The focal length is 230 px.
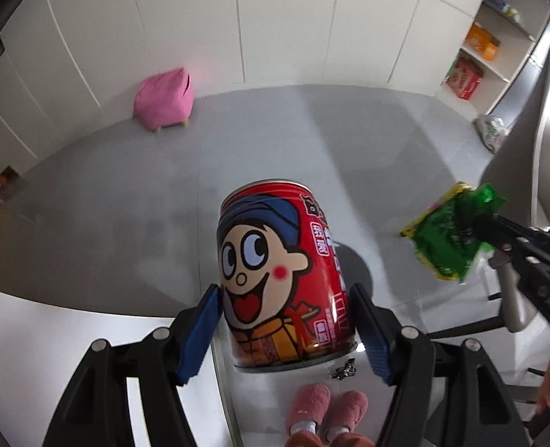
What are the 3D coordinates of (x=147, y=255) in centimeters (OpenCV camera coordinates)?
(-48.1, 11.5, 77.0)

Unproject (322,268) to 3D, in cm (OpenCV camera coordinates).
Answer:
(2.0, 1.9, 9.3)

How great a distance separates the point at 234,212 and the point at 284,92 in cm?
120.7

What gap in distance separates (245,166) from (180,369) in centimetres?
89.1

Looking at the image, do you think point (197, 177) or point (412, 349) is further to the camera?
point (197, 177)

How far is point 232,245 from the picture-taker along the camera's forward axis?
10.2 centimetres

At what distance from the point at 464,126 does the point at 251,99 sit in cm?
137.8

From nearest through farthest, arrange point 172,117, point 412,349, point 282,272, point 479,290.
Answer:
point 412,349 → point 282,272 → point 479,290 → point 172,117

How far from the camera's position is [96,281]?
0.73 m

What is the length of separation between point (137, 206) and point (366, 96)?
50.54 inches

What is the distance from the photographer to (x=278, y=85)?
1.11 metres

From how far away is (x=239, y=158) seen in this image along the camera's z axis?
0.92m

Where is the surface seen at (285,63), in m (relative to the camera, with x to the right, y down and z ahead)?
(0.042, -0.821, 0.984)

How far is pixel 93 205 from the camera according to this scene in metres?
0.87

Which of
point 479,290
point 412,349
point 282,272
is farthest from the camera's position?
point 479,290

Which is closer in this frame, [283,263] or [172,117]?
[283,263]

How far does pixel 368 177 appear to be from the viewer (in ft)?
2.89

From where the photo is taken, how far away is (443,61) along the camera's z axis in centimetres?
85.9

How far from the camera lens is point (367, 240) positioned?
0.78 metres

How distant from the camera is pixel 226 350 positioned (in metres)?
0.64

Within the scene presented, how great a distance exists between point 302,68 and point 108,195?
3.783 feet

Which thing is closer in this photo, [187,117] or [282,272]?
[282,272]

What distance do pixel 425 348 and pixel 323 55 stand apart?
4.191 feet
